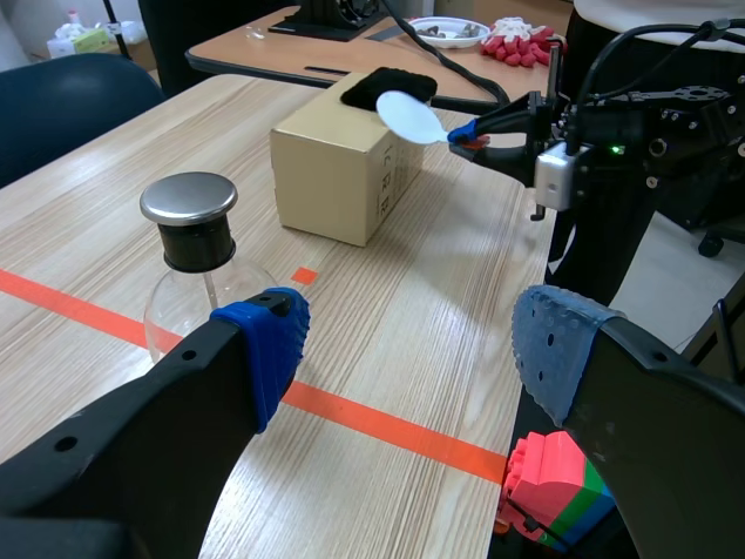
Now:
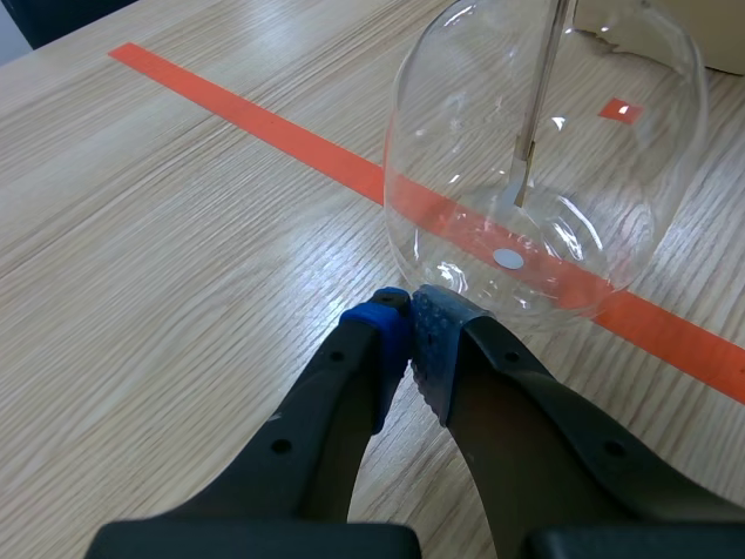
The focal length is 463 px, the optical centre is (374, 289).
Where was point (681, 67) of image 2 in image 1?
[338, 243]
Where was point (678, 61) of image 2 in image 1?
[337, 239]
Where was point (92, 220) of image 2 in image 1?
out of view
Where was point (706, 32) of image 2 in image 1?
[343, 226]
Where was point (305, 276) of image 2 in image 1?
hidden
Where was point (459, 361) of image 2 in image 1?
on the gripper
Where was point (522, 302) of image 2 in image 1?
hidden
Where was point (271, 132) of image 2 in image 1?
[85, 315]
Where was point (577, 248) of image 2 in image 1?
hidden
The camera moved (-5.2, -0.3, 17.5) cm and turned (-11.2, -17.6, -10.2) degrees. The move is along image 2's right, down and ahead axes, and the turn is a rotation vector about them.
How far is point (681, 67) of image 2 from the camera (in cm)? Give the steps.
In image 1: (338, 243)
Lens distortion: small
Corrected for the turn = (338, 243) rotated by (11.2, 17.6, 10.2) degrees = (501, 153)
Disparity in x = 501 − 681 = -180 px
Pixels from centre = 501 − 374 = 127 px
Depth = (focal length × move right − pixels from centre × move ahead) ÷ disparity = (463 × (-5.2) − 127 × 17.5) ÷ (-180) = (-2407.6 − 2222.5) ÷ (-180) = -4630.1 ÷ (-180) = 25.7 cm
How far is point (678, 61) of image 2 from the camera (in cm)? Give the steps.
In image 1: (337, 239)
Lens distortion: small
Corrected for the turn = (337, 239) rotated by (11.2, 17.6, 10.2) degrees = (501, 148)
Disparity in x = 501 − 678 = -177 px
Pixels from centre = 501 − 374 = 127 px
Depth = (focal length × move right − pixels from centre × move ahead) ÷ disparity = (463 × (-5.2) − 127 × 17.5) ÷ (-177) = (-2407.6 − 2222.5) ÷ (-177) = -4630.1 ÷ (-177) = 26.2 cm
